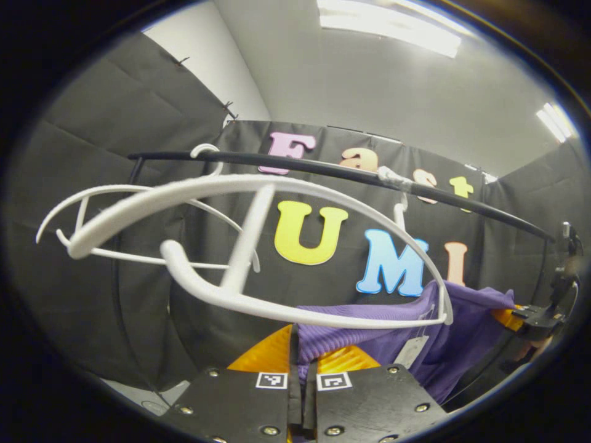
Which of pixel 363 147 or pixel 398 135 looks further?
pixel 398 135

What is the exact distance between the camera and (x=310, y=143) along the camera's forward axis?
3.633ft

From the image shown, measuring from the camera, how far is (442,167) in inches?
39.61

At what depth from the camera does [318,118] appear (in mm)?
2662

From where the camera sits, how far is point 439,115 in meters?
1.650

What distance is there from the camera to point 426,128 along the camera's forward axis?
6.622 ft

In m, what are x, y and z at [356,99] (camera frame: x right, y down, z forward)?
(0.787, -1.830, 2.015)

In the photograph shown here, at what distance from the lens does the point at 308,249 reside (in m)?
0.873

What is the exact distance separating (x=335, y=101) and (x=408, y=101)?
1.003 meters

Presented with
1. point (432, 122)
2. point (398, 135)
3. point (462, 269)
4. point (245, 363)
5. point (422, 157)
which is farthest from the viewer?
point (398, 135)

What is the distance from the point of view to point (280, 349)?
9.2cm

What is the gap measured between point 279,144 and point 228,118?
1.991 feet

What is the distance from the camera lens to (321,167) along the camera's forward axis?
0.246 meters

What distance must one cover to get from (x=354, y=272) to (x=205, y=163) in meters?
1.075

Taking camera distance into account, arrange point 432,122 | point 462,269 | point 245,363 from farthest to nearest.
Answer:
point 432,122, point 462,269, point 245,363

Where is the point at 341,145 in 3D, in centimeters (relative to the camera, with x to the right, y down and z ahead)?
(28.1, -53.5, 110.6)

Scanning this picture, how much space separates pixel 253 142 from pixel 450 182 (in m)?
1.313

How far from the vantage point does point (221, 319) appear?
2.369 feet

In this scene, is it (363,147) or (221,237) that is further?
(363,147)

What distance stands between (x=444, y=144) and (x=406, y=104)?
103.5 centimetres

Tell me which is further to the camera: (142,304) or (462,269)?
(462,269)

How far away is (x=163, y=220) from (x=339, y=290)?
913mm

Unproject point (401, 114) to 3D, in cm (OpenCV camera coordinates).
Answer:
(142.7, -165.2, 199.0)
